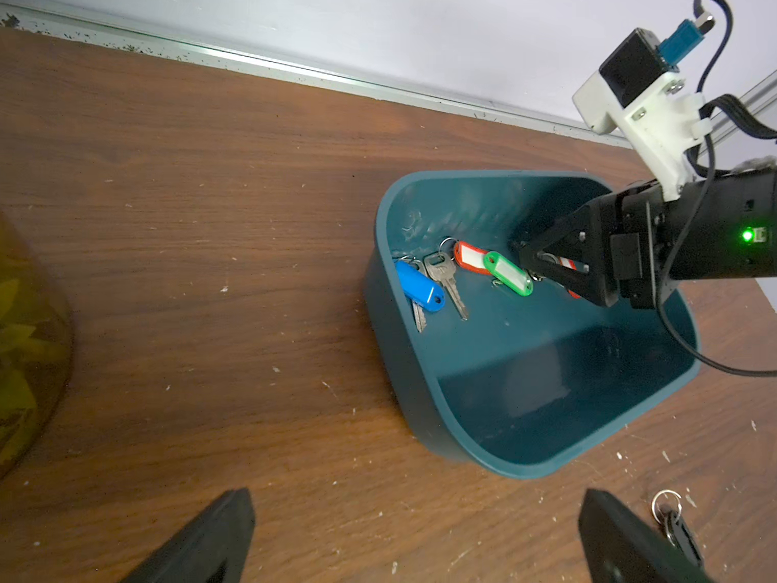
(1) Does the red-tagged key at 468,254 lie on the left-hand or right-hand side of the gripper?
Solution: Right.
(2) If I wanted my jaws lined up with the green-tagged key at 498,266, how far would I slide sideways?
Solution: 7.3cm right.
(3) how much further does the gripper need to advance to be level with the red-tagged key at 468,254
Solution: 19.9cm.
